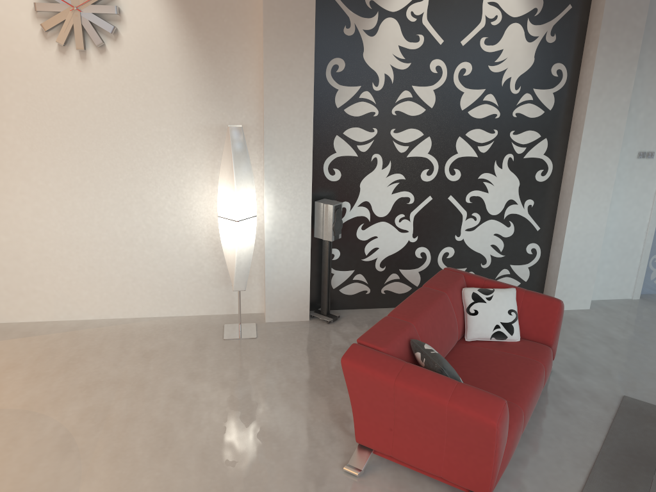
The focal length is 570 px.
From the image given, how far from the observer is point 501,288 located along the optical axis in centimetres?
430

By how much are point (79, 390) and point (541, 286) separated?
4289 mm

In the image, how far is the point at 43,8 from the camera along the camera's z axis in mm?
4208

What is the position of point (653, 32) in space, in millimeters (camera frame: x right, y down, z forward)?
(2878, -1888, 5019)

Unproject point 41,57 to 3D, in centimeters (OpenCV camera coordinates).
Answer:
(-220, -145, 437)

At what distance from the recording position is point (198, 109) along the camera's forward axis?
467 centimetres

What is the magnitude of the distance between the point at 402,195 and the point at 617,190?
2132 mm

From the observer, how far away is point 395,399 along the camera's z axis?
312 centimetres

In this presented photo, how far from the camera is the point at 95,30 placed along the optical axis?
14.3 ft

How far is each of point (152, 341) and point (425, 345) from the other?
2.49 meters

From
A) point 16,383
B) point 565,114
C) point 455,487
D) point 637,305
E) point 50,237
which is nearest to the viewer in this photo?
point 455,487

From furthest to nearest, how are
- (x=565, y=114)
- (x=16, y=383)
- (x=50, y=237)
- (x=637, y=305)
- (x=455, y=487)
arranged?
1. (x=637, y=305)
2. (x=565, y=114)
3. (x=50, y=237)
4. (x=16, y=383)
5. (x=455, y=487)

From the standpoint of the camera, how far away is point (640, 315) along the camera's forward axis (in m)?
5.53

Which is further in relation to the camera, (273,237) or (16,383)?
(273,237)

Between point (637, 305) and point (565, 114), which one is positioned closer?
point (565, 114)

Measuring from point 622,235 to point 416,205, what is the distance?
2.18 m

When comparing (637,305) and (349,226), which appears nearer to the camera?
(349,226)

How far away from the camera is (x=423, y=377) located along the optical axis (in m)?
3.07

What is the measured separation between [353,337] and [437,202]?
1.46 metres

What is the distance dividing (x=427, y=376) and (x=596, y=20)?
357 cm

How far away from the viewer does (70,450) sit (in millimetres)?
3469

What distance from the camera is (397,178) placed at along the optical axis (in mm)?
5110

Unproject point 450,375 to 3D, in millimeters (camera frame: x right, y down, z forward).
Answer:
(680, 719, 3165)
